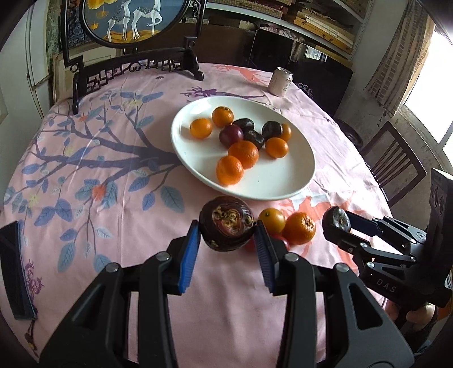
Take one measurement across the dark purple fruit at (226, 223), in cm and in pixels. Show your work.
Real size ~ 3.9 cm
Opposite edges: (216, 197), (236, 248)
Apparent size = sqrt((236 - 216)**2 + (248 - 197)**2) = 55 px
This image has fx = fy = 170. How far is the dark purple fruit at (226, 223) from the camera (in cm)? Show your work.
Distance from the camera = focal length * real size / apparent size = 170 * 3.9 / 55 = 12.1 cm
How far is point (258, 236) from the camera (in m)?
0.106
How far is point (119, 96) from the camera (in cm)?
33.7
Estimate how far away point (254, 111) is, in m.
0.361
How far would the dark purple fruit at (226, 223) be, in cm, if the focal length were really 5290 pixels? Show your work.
Distance from the camera = focal length * real size / apparent size = 5290 * 3.9 / 55 = 375.1 cm
